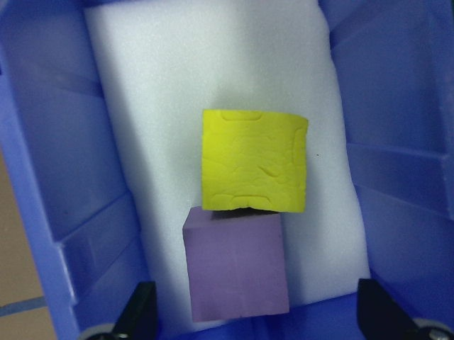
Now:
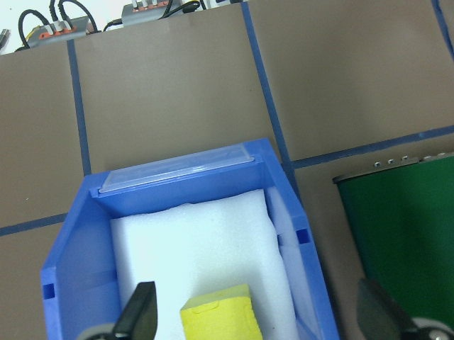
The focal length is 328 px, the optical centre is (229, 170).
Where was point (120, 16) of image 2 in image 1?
out of view
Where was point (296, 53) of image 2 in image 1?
out of view
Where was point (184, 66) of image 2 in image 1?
out of view
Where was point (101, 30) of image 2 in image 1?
out of view
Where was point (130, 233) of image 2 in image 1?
[117, 29]
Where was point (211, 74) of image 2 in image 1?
out of view
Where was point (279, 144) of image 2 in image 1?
out of view
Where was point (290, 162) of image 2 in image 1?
out of view
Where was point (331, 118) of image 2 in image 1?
out of view
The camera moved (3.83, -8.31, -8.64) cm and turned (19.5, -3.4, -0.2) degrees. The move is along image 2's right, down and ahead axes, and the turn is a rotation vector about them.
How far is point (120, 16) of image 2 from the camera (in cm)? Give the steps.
Match in image 1: out of view, so can't triangulate
Depth ≈ 45.6 cm
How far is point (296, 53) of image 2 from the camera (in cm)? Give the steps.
Match in image 1: out of view, so can't triangulate
Depth ≈ 42.1 cm
